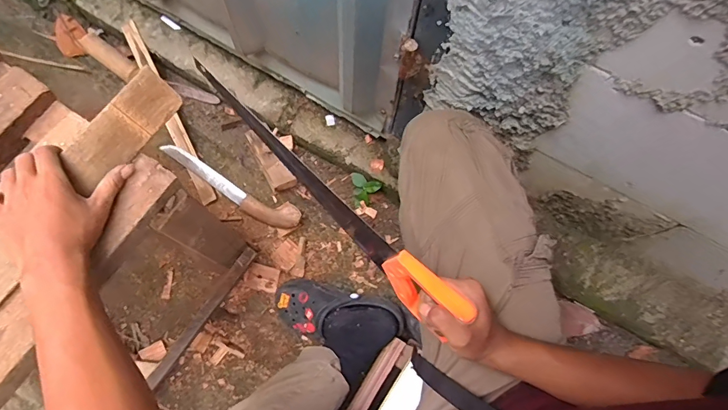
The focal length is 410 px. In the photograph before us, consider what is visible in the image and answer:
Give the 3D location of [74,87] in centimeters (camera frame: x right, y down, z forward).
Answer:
(-69.2, -28.0, 96.3)

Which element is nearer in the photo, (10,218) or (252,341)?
(10,218)

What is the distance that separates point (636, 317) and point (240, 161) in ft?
2.89

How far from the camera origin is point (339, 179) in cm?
94.7

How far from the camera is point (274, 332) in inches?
32.72

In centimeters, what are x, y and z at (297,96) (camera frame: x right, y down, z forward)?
(-15.0, -24.2, 92.7)

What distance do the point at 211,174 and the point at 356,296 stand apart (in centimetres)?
42.5

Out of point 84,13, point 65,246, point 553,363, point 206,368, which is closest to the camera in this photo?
point 65,246

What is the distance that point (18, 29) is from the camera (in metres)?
1.04

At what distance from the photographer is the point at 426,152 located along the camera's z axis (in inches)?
21.24

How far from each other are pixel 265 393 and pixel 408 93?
21.14 inches

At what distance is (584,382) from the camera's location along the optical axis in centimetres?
41.7

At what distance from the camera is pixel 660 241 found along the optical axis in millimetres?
717

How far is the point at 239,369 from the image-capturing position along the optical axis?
0.81 meters

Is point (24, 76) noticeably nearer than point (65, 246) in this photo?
No

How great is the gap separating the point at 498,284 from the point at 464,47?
0.30 metres

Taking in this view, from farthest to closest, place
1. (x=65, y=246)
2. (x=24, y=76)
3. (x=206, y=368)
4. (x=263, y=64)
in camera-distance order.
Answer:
1. (x=263, y=64)
2. (x=206, y=368)
3. (x=24, y=76)
4. (x=65, y=246)

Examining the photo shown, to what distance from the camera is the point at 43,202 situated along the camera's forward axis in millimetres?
380

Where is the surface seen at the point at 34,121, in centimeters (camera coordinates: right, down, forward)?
(-41.7, -10.6, 50.6)

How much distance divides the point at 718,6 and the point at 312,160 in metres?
0.72

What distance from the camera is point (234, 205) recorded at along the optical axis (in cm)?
90.2

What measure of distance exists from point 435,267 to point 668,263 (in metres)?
0.50

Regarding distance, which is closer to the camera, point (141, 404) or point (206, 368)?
point (141, 404)
